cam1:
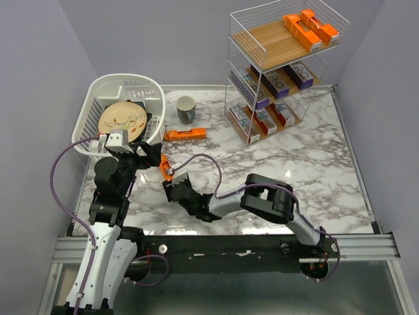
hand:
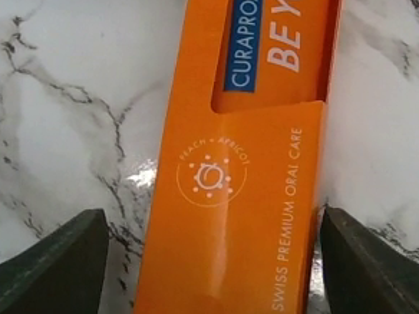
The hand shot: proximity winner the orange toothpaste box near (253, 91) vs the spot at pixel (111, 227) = orange toothpaste box near (253, 91)
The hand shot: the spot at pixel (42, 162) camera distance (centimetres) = 17.1
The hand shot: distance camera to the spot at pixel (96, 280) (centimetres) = 14.3
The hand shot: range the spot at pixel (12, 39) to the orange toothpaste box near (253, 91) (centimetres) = 9.4
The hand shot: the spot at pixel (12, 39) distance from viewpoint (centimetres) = 18.8
